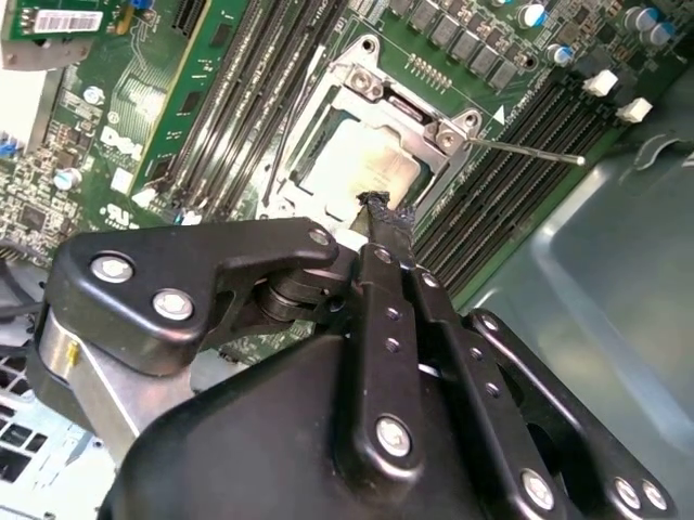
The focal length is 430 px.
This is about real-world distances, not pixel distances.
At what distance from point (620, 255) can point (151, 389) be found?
0.572ft

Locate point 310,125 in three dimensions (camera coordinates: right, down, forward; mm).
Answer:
(-15, -60, 193)

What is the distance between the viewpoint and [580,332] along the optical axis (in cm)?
16.6

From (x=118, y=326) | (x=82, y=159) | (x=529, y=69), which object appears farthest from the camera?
(x=82, y=159)

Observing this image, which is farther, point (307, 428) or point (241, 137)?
point (241, 137)

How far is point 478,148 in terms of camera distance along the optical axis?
200 mm

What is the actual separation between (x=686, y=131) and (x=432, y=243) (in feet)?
0.371

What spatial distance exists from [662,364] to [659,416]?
1.7 centimetres

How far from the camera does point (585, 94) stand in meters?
0.181

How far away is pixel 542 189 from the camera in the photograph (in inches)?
8.12

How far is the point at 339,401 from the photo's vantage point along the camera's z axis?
72 mm

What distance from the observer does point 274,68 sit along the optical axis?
18.3 cm

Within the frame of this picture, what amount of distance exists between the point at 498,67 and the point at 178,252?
0.510 ft

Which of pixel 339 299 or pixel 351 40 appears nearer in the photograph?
pixel 339 299

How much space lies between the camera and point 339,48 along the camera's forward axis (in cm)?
17.9

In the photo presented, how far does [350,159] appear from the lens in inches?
7.70

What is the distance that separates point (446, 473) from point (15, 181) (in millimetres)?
242

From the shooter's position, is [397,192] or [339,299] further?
[397,192]

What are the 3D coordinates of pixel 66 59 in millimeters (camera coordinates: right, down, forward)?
(-100, -72, 153)

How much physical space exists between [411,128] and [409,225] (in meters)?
0.055

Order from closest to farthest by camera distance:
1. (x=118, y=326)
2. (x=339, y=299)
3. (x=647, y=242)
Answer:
(x=118, y=326)
(x=339, y=299)
(x=647, y=242)

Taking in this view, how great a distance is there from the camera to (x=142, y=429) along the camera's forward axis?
62 millimetres

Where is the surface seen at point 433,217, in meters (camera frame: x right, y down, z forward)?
(0.044, -0.020, 0.215)
